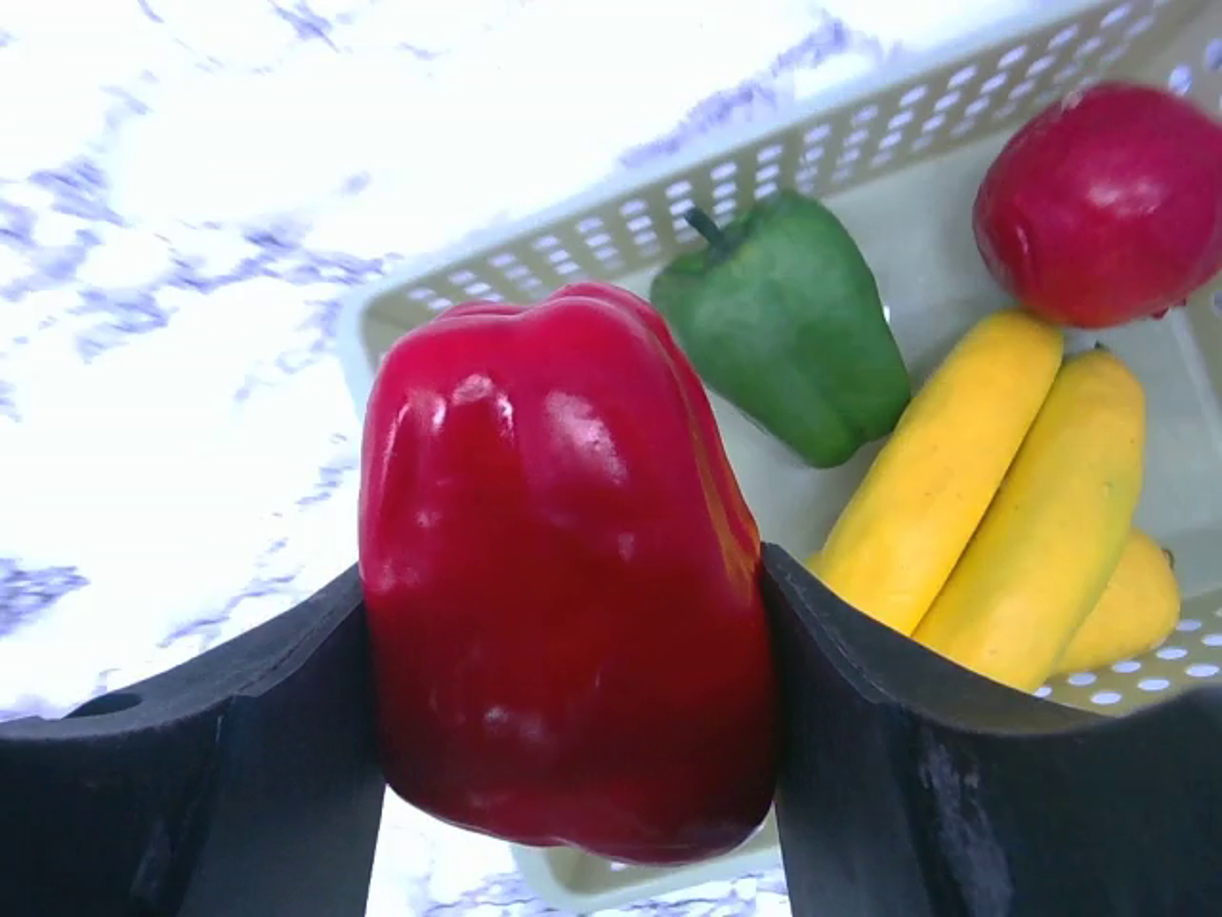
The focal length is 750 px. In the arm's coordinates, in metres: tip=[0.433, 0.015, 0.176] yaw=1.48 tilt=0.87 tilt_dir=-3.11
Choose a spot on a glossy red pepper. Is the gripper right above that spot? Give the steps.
Glossy red pepper: pixel (562, 539)
Where the gripper would land: (656, 506)
Offset right in the picture: about 0.006 m (measured parallel to the ground, though from here the point appears left of the landing spot)
Offset up in the picture: about 0.011 m (measured parallel to the ground, though from here the point appears below the landing spot)
Picture right, in the arm's axes = (cos(yaw), sin(yaw)) = (cos(1.48), sin(1.48)) = (0.091, 0.996)
Picture up, in the arm's axes = (-sin(yaw), cos(yaw)) = (-0.996, 0.091)
Move = offset right * picture right + offset up * picture up = 0.006 * (0.091, 0.996) + 0.011 * (-0.996, 0.091) = (-0.010, 0.007) m
Target = tip + move = (0.433, 0.015) + (-0.010, 0.007) = (0.423, 0.022) m
Distance to move = sqrt((-0.010)^2 + 0.007^2) = 0.012 m
Lined up (within 0.02 m)? 0.012 < 0.02, so yes
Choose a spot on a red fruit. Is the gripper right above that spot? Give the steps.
Red fruit: pixel (1096, 218)
Where the gripper would land: (656, 506)
Offset right in the picture: about 0.136 m
Offset up in the picture: about 0.089 m
Picture right, in the arm's axes = (cos(yaw), sin(yaw)) = (cos(1.48), sin(1.48)) = (0.091, 0.996)
Picture up, in the arm's axes = (-sin(yaw), cos(yaw)) = (-0.996, 0.091)
Move = offset right * picture right + offset up * picture up = 0.136 * (0.091, 0.996) + 0.089 * (-0.996, 0.091) = (-0.076, 0.144) m
Target = tip + move = (0.433, 0.015) + (-0.076, 0.144) = (0.357, 0.159) m
Distance to move = sqrt((-0.076)^2 + 0.144^2) = 0.163 m
Lined up (within 0.02 m)? 0.163 >= 0.02, so no
